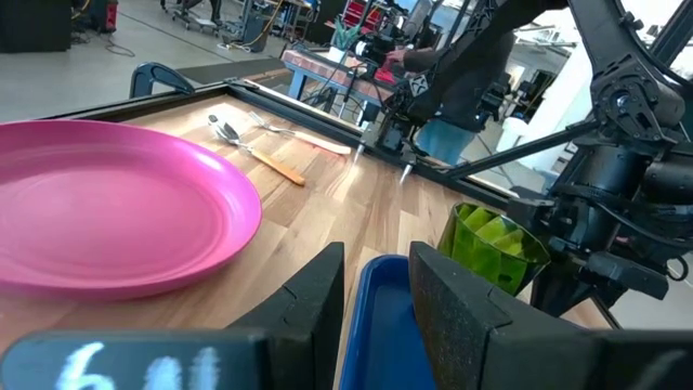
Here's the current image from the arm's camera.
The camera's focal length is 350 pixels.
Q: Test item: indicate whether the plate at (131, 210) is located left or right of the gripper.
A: left
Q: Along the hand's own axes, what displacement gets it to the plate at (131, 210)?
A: 0.222 m left, 0.071 m down and 0.215 m forward
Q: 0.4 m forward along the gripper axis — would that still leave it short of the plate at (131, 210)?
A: Nope
